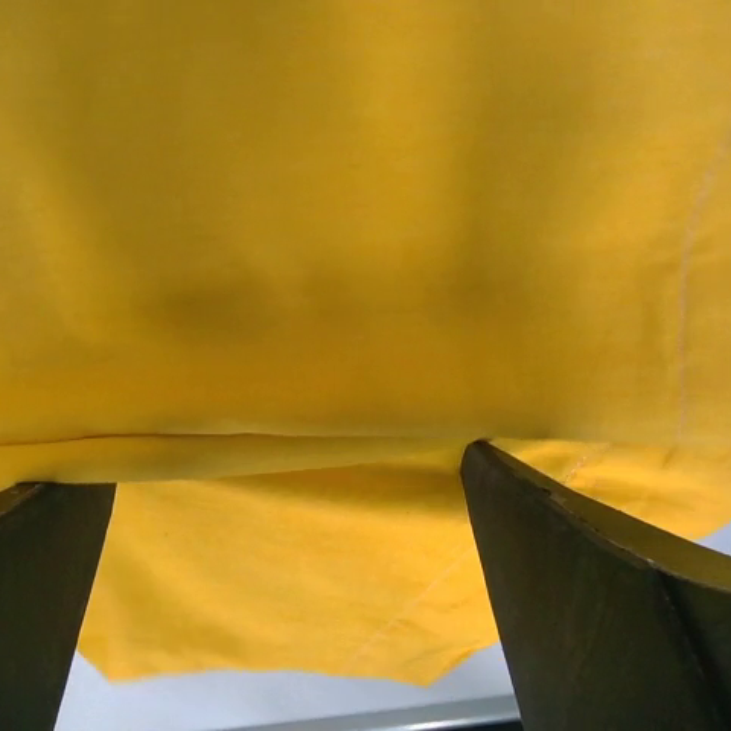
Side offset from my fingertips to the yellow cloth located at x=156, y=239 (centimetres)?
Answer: Left by 2.3 cm.
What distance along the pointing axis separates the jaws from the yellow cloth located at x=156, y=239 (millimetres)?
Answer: About 7 mm.
